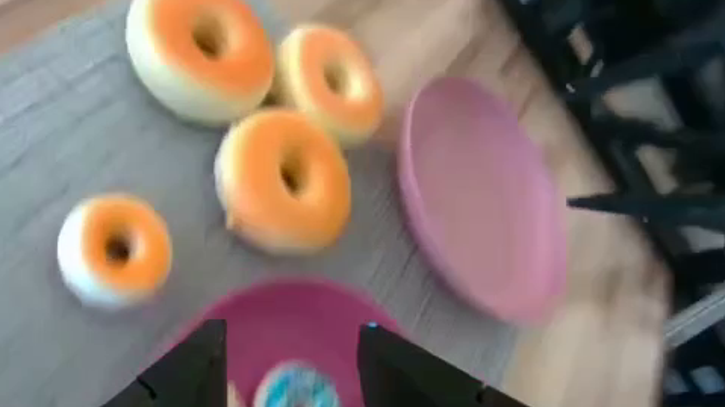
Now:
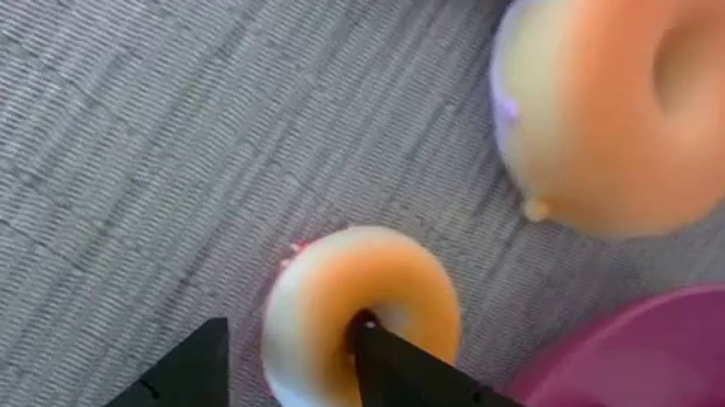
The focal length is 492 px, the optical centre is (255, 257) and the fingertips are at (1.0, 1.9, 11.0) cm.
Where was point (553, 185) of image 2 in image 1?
[237, 209]
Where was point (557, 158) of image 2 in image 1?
[237, 194]
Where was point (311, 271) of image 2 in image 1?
[81, 214]
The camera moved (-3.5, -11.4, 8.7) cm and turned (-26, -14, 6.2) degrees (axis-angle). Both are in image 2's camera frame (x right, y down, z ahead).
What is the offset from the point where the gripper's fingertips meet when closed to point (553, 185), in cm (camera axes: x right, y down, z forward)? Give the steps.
Same point in image 1: (237, 209)
Lens distortion: small
With the camera's turn undone = (237, 209) rotated by (26, 14, -6.2) degrees = (348, -55)
Disparity in y = -55 - 185 = -240 px
Pixels from centre = -55 - 257 = -312 px
Depth = (focal length × move down - pixels from centre × move ahead) / disparity = (492 × (-11.4) - (-312) × 8.7) / (-240) = (-5608.8 - (-2714.4)) / (-240) = -2894.4 / (-240) = 12.1 cm
Right of the camera = (x - centre x) × depth / focal length = (553 - 255) × 12.1 / 492 = 7.3 cm
Down from the camera = (y - centre y) × depth / focal length = (185 - 257) × 12.1 / 492 = -1.8 cm
Offset = (right, down, depth) - fingertips = (7.3, -1.8, 12.1) - (1.0, 1.9, 11.0) = (6.3, -3.7, 1.1) cm
If I closed now, would that point be between the fingertips? no
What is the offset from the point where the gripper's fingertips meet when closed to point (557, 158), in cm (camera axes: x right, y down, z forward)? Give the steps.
Same point in image 1: (237, 194)
Lens distortion: small
With the camera's turn undone = (237, 194) rotated by (26, 14, -6.2) degrees = (347, -76)
Disparity in y = -76 - 158 = -234 px
Pixels from centre = -76 - 257 = -333 px
Depth = (focal length × move down - pixels from centre × move ahead) / disparity = (492 × (-11.4) - (-333) × 8.7) / (-234) = (-5608.8 - (-2897.1)) / (-234) = -2711.7 / (-234) = 11.6 cm
Right of the camera = (x - centre x) × depth / focal length = (557 - 255) × 11.6 / 492 = 7.1 cm
Down from the camera = (y - centre y) × depth / focal length = (158 - 257) × 11.6 / 492 = -2.3 cm
Offset = (right, down, depth) - fingertips = (7.1, -2.3, 11.6) - (1.0, 1.9, 11.0) = (6.1, -4.2, 0.6) cm
If I closed now, would that point be between the fingertips? no
